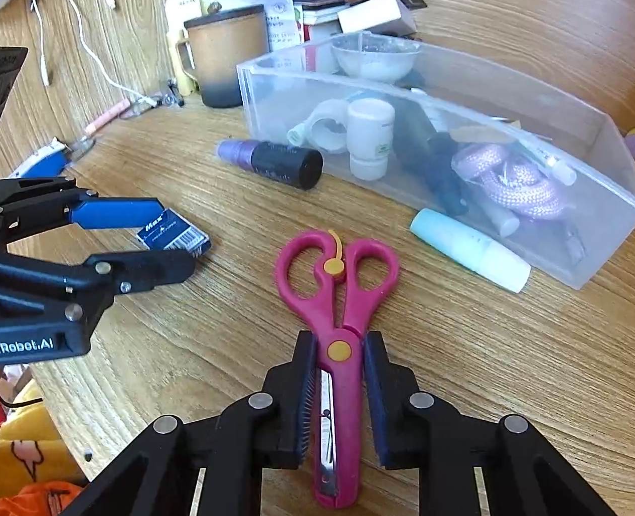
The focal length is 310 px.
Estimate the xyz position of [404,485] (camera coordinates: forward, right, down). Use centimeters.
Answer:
(9.0, 3.1, 8.5)

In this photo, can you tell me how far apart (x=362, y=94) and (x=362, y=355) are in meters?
0.13

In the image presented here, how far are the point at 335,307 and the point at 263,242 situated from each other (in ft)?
0.20

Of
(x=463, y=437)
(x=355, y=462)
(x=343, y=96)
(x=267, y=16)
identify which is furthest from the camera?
(x=267, y=16)

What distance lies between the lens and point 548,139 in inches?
8.15

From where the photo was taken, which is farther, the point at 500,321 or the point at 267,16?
the point at 267,16

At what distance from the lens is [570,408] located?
0.314 ft

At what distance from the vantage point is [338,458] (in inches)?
3.63

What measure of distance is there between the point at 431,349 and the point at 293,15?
1.140 ft

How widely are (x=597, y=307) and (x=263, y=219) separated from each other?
21.3 centimetres

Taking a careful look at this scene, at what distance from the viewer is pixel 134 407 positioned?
11.3 centimetres

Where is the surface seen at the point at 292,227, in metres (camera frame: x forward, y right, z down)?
(0.180, -0.014, -0.018)

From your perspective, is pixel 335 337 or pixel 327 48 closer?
pixel 335 337

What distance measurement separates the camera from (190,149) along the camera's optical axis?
10.09 inches

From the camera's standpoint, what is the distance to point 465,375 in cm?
11.6

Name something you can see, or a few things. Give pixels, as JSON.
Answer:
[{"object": "clear plastic bin", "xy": [593, 144]}]

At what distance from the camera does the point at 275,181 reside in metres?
0.21

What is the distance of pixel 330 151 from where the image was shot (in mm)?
190
